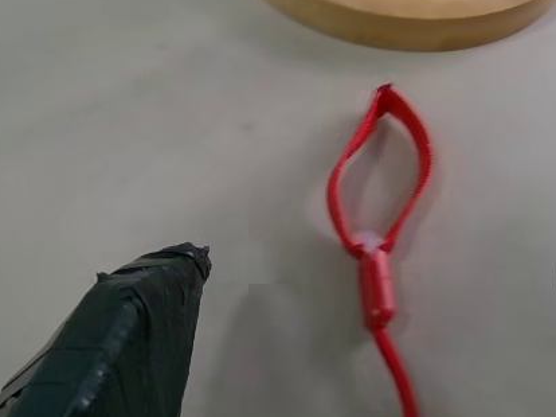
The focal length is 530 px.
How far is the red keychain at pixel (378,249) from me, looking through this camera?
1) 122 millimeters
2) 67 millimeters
1
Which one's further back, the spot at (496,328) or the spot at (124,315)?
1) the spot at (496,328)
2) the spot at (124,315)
1
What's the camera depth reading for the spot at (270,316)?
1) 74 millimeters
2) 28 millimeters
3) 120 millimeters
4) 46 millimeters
3
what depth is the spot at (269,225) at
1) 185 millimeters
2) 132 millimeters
2
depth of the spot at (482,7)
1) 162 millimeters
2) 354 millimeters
1
